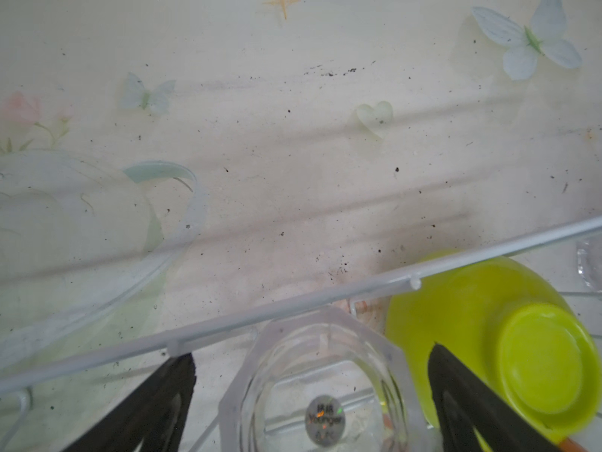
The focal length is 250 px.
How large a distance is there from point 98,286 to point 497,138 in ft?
1.141

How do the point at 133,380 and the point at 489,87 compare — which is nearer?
the point at 133,380

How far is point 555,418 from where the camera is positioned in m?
0.112

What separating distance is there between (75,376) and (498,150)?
370 mm

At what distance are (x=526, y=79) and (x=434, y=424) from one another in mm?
292

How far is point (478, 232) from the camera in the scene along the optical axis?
208 millimetres

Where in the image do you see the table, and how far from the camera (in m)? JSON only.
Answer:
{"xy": [313, 156], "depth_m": 0.212}

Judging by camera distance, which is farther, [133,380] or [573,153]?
[573,153]

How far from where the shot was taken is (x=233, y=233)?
201 millimetres

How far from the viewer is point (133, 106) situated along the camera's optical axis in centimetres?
21.3

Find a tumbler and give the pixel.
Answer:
(320, 391)

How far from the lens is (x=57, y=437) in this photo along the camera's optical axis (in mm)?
178

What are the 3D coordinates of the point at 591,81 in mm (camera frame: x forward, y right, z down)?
(235, 290, -134)

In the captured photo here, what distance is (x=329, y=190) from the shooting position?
0.209 m

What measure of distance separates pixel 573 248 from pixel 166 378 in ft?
1.003

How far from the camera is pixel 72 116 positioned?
21.0cm

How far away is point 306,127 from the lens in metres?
0.216

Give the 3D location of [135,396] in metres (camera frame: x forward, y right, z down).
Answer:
(0.073, -0.045, 0.043)
